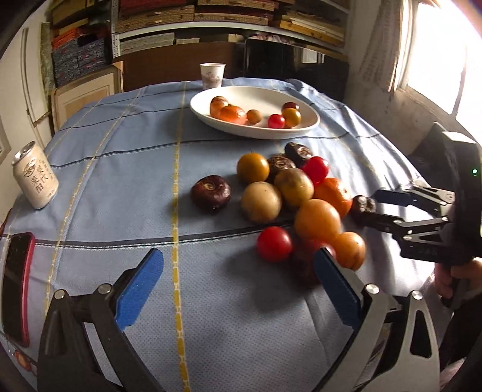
Figure out whether pixel column 373, row 170 or the dark plum located at column 303, row 265 is nearer the camera.
dark plum located at column 303, row 265
Depth estimate for the white oval bowl located at column 256, row 134, please. Measure in inches. Digits only.
10.3
Tell me if the paper cup located at column 212, row 76 is beyond 30 inches from the camera.
No.
Compare pixel column 159, row 208 with pixel column 106, row 264: which one is closer to the camera?
pixel column 106, row 264
Compute the depth of pixel column 350, row 224 in camera coordinates. Measure in inches. Digits only.
7.5
What's the length of the vector from the white oval bowl located at column 256, row 134 to the dark plum located at column 303, row 265, in inches? Digits only.
7.8
Does pixel column 181, row 343 sit beyond the 6 inches mark from the camera?
No.
What distance separates pixel column 315, row 71 from the camera, in inches? Digits only.
44.5
